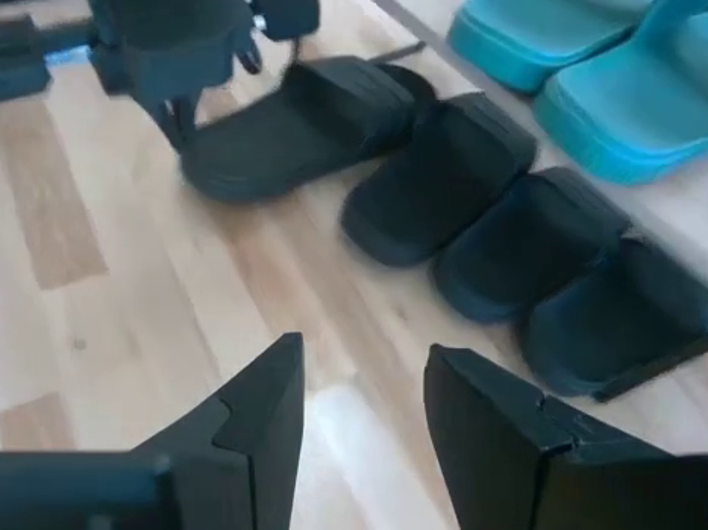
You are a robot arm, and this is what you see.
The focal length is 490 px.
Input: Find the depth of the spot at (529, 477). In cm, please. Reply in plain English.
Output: The depth of the spot at (529, 477) is 6.3 centimetres.
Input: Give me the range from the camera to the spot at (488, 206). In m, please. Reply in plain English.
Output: The depth of the spot at (488, 206) is 0.432 metres.
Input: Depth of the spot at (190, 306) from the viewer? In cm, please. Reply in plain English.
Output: The estimated depth of the spot at (190, 306) from the camera is 34.8 centimetres.
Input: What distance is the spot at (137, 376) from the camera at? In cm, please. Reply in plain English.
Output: From the viewpoint of this photo, the spot at (137, 376) is 31.3 centimetres away.
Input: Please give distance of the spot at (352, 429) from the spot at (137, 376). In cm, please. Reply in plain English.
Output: Measured in 3D, the distance from the spot at (352, 429) to the spot at (137, 376) is 14.7 centimetres.
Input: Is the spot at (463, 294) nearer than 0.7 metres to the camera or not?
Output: yes
